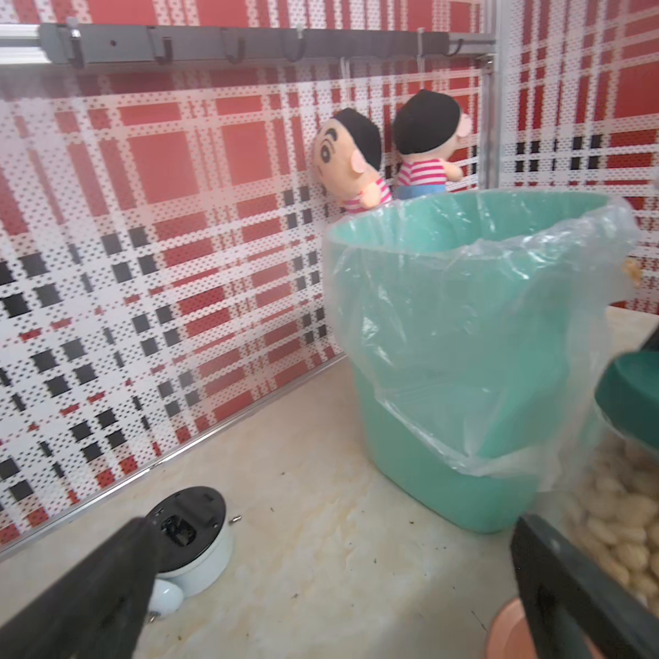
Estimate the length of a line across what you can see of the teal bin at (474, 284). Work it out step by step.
Physical span ≈ 33.3 cm
Edge pixels: (480, 191), (480, 531)
Span in pixels = 531 - 191 = 340 px
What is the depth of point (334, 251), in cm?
31.1
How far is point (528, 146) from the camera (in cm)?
77.6
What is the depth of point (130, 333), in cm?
48.9
